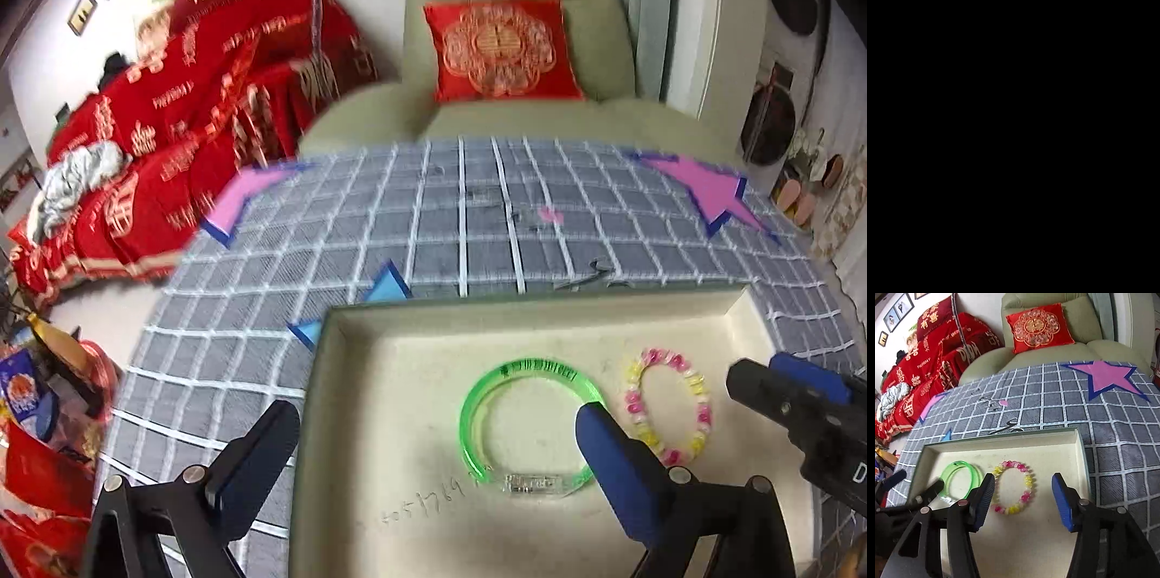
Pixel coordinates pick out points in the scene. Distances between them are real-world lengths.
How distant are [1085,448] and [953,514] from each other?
17.4cm

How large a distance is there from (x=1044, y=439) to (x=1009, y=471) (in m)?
0.06

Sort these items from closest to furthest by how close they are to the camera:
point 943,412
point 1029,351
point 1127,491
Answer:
1. point 1127,491
2. point 943,412
3. point 1029,351

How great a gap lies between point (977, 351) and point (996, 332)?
0.55 m

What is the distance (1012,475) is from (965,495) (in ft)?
0.26

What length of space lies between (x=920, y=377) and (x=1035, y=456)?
195.1 cm

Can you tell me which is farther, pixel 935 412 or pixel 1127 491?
pixel 935 412

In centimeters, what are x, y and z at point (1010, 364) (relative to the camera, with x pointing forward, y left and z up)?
(67.5, 4.1, 39.1)

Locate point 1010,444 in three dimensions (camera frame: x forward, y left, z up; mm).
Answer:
(195, 10, -13)

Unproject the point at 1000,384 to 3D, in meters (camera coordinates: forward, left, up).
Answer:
(0.332, 0.045, 0.131)

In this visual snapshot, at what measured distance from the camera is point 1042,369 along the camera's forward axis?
32.4 centimetres

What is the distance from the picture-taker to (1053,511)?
13.5 centimetres

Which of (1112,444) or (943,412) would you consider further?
(943,412)

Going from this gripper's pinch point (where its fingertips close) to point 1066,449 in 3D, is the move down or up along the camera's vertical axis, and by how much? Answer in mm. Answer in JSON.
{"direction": "up", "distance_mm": 25}

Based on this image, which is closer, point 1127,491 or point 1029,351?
point 1127,491

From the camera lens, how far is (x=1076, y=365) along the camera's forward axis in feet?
0.99

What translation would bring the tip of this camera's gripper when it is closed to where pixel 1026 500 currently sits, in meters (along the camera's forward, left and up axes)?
(0.020, -0.004, -0.034)

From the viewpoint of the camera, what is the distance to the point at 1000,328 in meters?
1.16

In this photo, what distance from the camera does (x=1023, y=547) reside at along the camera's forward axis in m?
0.12

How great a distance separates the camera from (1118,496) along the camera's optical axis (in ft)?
0.39

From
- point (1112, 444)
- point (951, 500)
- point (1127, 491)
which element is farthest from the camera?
point (951, 500)

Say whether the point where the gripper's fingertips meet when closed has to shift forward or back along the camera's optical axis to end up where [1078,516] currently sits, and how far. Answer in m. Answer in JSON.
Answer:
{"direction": "back", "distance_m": 0.067}

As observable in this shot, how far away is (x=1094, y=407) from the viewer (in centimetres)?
20.5

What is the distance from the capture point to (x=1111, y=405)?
197 millimetres

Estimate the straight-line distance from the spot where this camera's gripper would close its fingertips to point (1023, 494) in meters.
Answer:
0.04

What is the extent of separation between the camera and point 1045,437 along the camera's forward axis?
6.90 inches

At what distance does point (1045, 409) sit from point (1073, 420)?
56 mm
